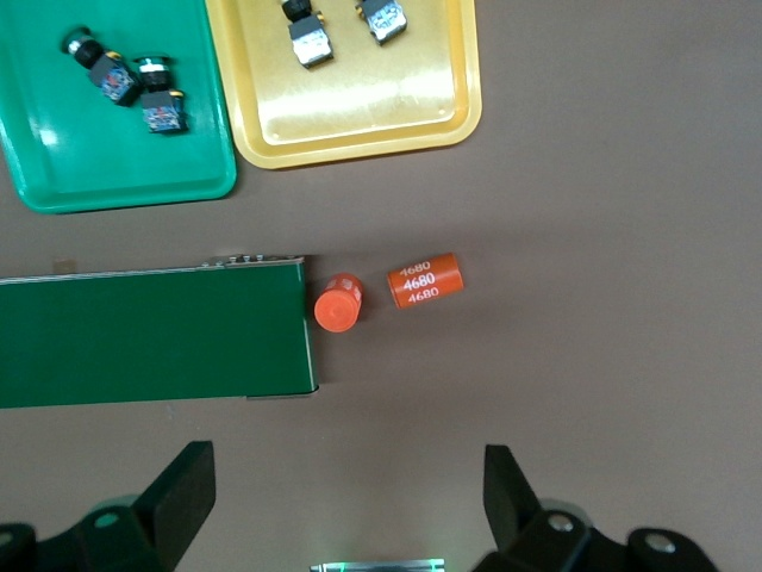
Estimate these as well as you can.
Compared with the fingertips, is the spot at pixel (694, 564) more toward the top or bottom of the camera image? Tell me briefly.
The spot at pixel (694, 564) is nearer the bottom of the camera image than the fingertips.
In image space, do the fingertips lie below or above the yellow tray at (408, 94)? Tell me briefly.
In the picture, the fingertips are below the yellow tray at (408, 94).
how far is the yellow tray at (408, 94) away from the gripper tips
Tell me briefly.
43.5 cm, roughly.
